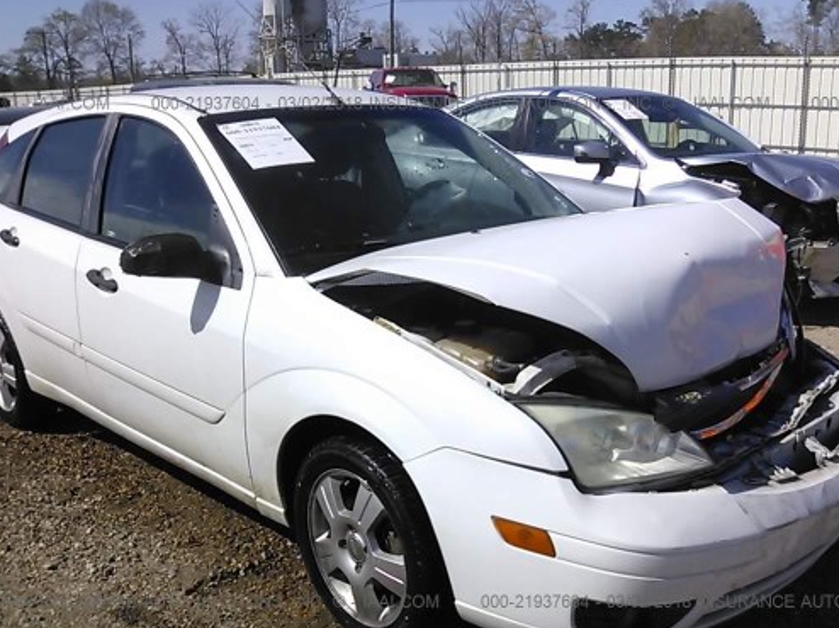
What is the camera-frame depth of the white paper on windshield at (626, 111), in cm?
760.5
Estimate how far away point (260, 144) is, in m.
3.51
